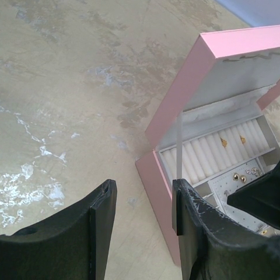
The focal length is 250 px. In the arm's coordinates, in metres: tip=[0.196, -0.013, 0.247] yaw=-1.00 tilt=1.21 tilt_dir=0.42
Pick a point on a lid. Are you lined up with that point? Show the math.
Lid: at (184, 87)
Spot straight below the gripper: (88, 212)
Offset right in the image ≈ 0.051 m
Offset up in the image ≈ 0.105 m
Image right, in the arm's axes = (cos(yaw), sin(yaw)) = (cos(-1.00), sin(-1.00)) = (0.540, -0.841)
Image up, in the arm's axes = (-sin(yaw), cos(yaw)) = (0.841, 0.540)
Move = offset right × image right + offset up × image up = 0.051 × (0.540, -0.841) + 0.105 × (0.841, 0.540) = (0.116, 0.014) m
Target = tip + move = (0.196, -0.013) + (0.116, 0.014) = (0.312, 0.001) m
Length of the move = √(0.116² + 0.014²) = 0.117 m
Lined up (within 0.02 m)? 0.117 ≥ 0.02, so no
